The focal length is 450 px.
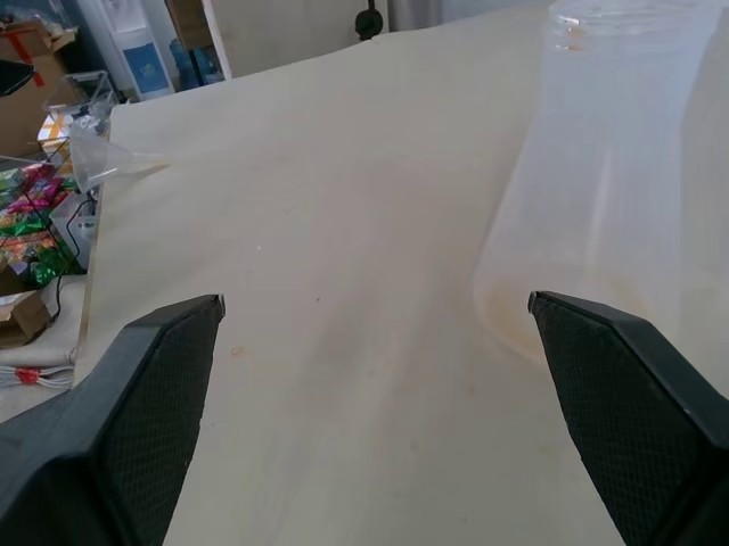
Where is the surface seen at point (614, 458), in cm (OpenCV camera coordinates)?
(4.1, 3.0, 7.1)

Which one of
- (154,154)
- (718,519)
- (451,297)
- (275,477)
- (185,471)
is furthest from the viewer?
(154,154)

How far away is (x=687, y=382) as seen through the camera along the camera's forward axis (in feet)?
0.205

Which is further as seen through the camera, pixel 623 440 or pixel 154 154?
pixel 154 154

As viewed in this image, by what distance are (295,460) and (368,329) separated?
74mm

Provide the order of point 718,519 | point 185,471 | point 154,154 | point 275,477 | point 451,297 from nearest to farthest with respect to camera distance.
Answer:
1. point 718,519
2. point 185,471
3. point 275,477
4. point 451,297
5. point 154,154

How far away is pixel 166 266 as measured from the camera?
0.304m

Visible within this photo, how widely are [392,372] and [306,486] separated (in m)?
0.060

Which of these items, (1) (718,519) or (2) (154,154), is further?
(2) (154,154)

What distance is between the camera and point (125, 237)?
342mm

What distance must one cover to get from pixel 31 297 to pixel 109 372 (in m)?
1.172

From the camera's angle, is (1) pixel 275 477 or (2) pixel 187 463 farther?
(1) pixel 275 477

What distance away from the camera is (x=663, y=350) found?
2.68 inches

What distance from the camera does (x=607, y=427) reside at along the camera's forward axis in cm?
7.3

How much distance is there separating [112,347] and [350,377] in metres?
0.141

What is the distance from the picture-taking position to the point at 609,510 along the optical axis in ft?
0.239

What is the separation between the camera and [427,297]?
23.4cm

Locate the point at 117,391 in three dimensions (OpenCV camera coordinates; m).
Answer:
(-0.032, 0.016, 0.060)

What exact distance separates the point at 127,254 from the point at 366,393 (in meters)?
0.223

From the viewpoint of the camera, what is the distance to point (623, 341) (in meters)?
0.070

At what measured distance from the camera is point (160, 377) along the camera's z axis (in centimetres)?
6.8

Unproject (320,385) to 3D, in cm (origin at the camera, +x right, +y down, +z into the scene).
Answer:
(-1.7, 5.0, 20.0)

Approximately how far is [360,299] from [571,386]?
6.31 inches
